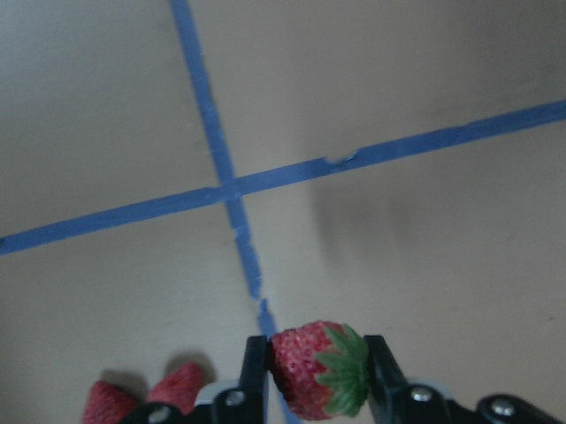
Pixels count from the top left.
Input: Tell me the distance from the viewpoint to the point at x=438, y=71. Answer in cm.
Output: 20.4
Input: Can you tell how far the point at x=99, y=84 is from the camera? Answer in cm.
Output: 22.0
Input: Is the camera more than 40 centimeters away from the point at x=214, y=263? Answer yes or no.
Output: no
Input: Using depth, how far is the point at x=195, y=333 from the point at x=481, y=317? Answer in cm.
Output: 15.7
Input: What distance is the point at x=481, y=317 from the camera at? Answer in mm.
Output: 218
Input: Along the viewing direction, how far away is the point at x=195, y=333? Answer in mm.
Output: 234
